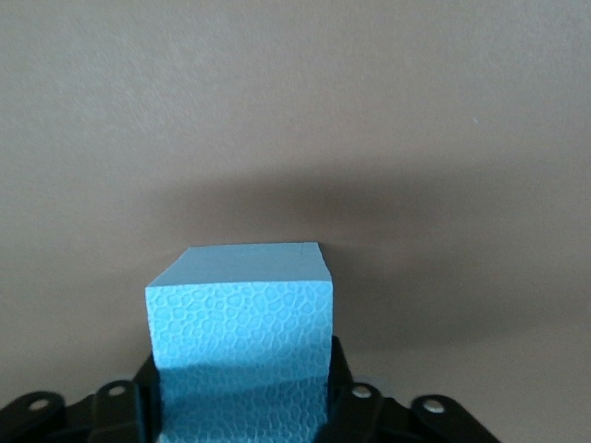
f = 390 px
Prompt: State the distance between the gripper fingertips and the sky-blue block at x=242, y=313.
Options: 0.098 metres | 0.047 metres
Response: 0.047 metres

